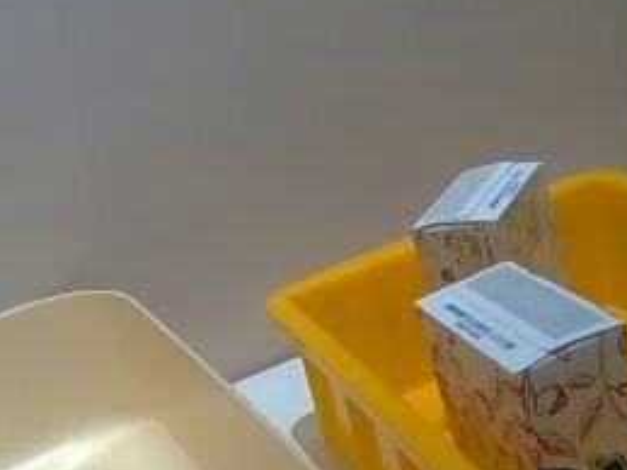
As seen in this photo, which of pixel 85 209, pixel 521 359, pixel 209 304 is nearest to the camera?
pixel 521 359

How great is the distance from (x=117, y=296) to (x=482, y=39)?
0.782 feet

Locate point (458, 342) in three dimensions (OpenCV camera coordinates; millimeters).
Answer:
(42, 32, 278)

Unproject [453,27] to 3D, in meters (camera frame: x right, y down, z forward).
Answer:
(0.074, -0.108, 0.514)

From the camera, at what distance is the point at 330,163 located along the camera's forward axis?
19.87 inches

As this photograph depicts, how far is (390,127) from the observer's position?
20.20 inches

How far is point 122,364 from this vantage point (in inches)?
18.26

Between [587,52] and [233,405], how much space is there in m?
0.328

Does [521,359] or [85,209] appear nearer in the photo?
[521,359]

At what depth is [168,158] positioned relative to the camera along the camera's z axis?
0.472 meters

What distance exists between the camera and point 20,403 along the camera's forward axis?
461 millimetres

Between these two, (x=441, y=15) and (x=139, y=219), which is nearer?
(x=139, y=219)

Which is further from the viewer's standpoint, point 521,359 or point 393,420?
point 393,420

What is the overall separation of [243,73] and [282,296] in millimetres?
124

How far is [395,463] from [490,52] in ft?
0.911

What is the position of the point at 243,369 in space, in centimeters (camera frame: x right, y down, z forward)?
(-3.8, 7.4, 51.6)

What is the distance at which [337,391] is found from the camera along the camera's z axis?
1.195 feet

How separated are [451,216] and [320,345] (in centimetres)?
6.9

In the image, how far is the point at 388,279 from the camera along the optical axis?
0.430 metres

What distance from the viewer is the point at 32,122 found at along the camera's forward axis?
0.444 metres

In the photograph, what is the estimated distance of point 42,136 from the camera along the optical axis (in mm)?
448

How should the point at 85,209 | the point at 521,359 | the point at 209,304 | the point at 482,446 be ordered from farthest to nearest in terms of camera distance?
the point at 209,304
the point at 85,209
the point at 482,446
the point at 521,359

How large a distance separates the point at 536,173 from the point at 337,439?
13.9 centimetres
